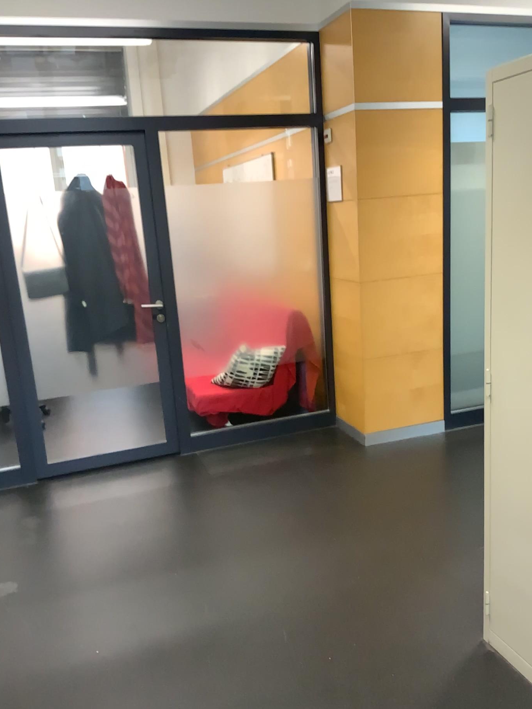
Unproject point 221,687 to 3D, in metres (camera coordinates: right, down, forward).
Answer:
(-0.15, 1.11, 2.10)

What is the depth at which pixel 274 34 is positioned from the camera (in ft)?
12.9

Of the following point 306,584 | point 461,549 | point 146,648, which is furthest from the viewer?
point 461,549

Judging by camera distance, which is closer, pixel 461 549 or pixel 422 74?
pixel 461 549

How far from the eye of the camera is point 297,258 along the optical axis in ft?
13.9

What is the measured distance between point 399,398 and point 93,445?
80.4 inches

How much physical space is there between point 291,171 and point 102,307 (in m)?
1.69

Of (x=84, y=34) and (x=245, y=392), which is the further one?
(x=245, y=392)

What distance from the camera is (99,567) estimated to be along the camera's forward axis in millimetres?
2865

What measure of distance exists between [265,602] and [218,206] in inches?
97.4

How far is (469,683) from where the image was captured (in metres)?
2.01

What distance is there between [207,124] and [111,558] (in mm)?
2562

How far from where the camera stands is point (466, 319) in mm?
4317

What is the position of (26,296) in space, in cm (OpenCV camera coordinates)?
(-142, -34, 369)

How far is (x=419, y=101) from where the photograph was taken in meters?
3.74

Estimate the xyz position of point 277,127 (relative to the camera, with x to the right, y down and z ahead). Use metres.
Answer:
(0.07, -1.44, 3.93)

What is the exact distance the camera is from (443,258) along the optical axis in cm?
411

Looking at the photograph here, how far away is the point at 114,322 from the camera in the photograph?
396cm

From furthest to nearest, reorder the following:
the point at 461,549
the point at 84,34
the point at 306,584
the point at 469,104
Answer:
the point at 469,104
the point at 84,34
the point at 461,549
the point at 306,584

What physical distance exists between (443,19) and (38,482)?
149 inches

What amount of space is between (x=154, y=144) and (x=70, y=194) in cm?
59

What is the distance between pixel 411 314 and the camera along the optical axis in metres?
4.05
